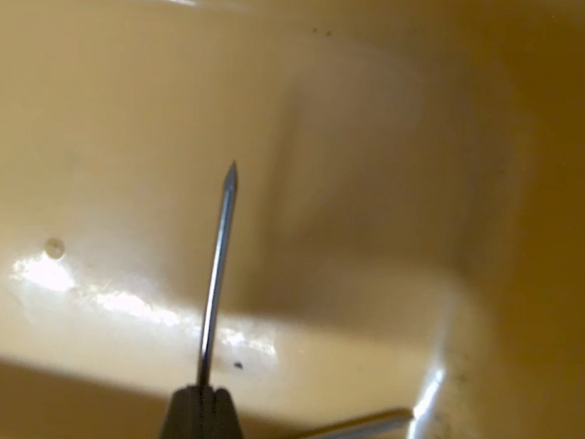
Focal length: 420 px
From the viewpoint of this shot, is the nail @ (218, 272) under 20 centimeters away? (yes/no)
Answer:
yes
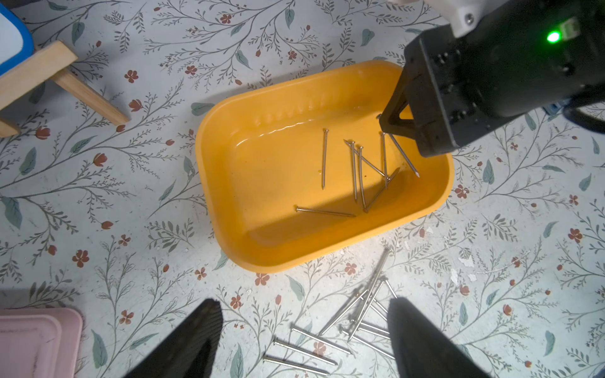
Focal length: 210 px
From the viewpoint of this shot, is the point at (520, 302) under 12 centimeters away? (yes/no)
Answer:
no
